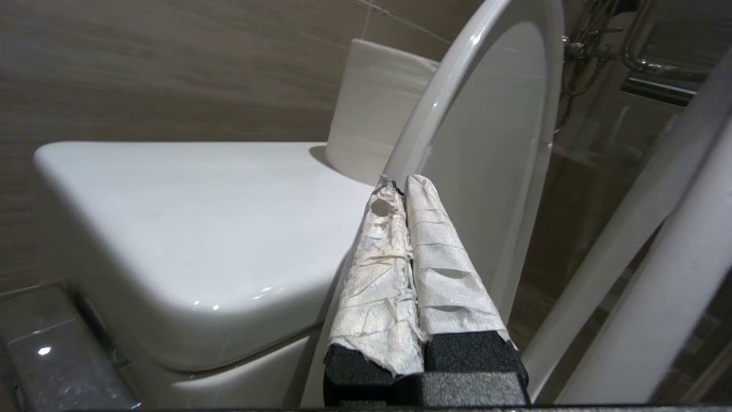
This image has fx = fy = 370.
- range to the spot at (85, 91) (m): 0.28
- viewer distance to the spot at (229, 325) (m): 0.14
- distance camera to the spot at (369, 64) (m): 0.26
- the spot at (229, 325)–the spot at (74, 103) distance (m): 0.26
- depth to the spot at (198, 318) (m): 0.13
